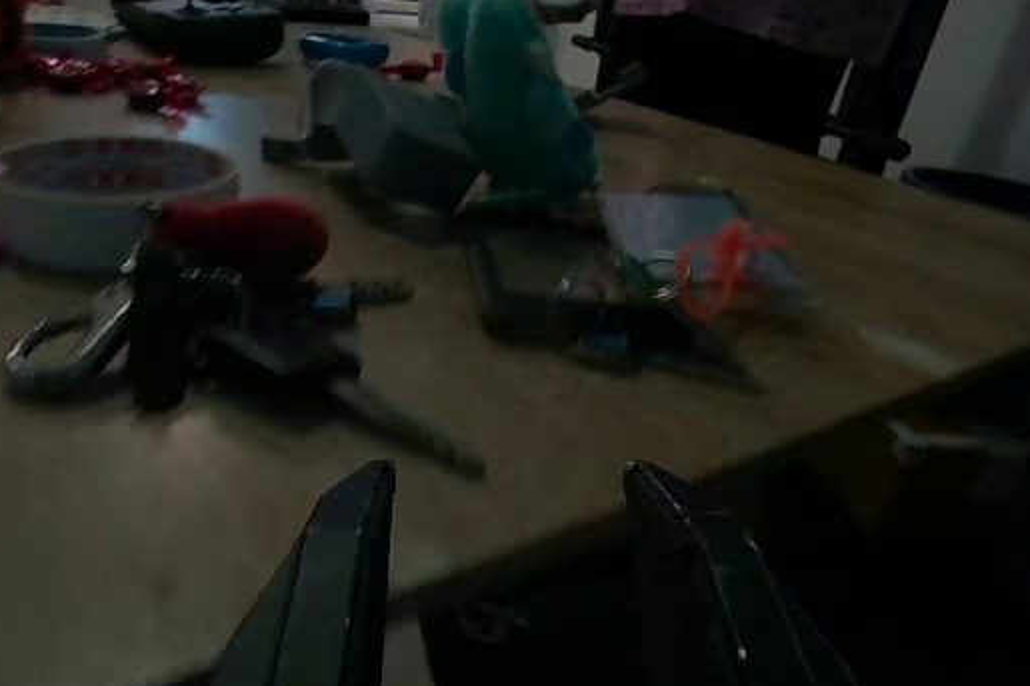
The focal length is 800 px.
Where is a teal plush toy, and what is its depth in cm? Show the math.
Pixel: (527, 133)
Opposite edges: (465, 114), (555, 72)
Span in pixels = sqrt((555 - 465)^2 + (114 - 72)^2) = 99 px
Physical span: about 5.5 cm
Depth = focal length * physical span / span in pixels = 800 * 5.5 / 99 = 44.4 cm
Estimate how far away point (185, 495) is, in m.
0.226
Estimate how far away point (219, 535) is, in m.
0.215
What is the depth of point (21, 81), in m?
0.669
